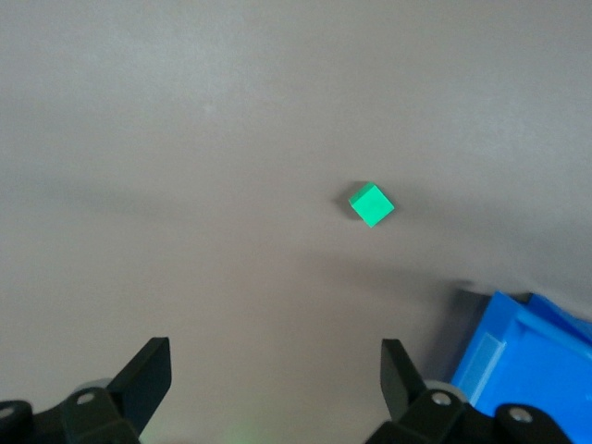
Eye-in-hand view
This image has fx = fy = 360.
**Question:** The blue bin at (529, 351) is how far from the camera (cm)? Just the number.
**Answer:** 44.7

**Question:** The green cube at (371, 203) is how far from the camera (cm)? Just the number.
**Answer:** 39.2

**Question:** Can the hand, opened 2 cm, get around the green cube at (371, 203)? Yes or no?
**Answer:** No.

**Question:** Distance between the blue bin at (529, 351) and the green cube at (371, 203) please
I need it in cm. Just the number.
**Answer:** 28.5

